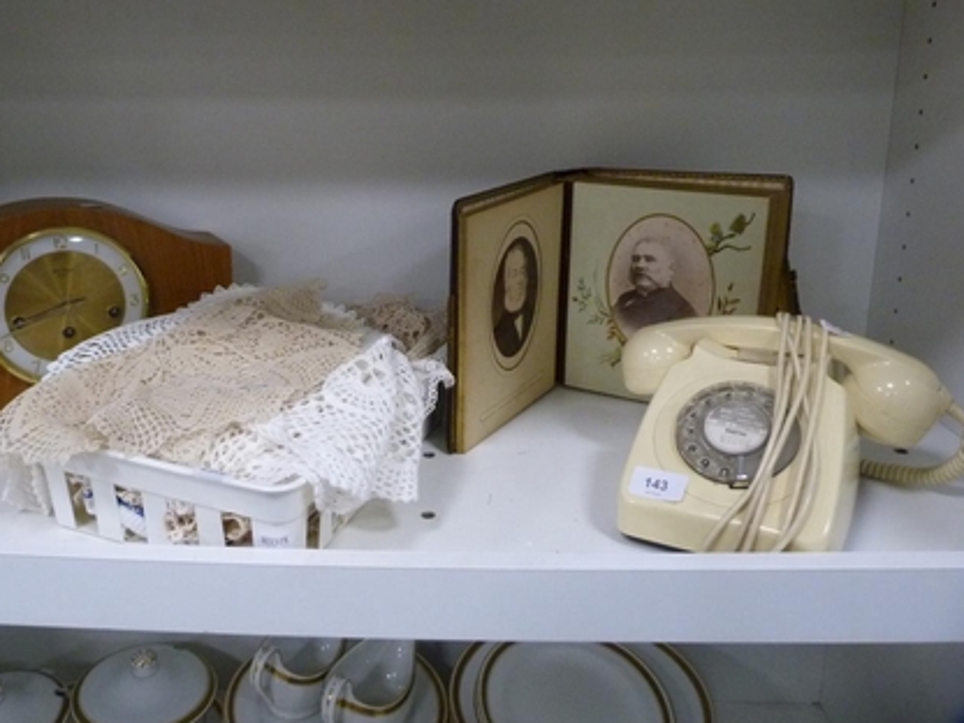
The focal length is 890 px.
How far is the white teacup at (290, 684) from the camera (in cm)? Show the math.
Endpoints: (250, 660), (337, 660)
True span ≈ 7.8 cm
Apparent span = 337 − 250 = 87 px
Distance from the camera = focal length × true span ÷ apparent span = 890 × 7.8 ÷ 87 = 79.8 cm
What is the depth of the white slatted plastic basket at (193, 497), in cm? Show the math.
Endpoints: (45, 478), (340, 527)
True span ≈ 17.5 cm
Apparent span = √((340 − 45)² + (527 − 478)²) = 299 px
Distance from the camera = focal length × true span ÷ apparent span = 890 × 17.5 ÷ 299 = 52.1 cm
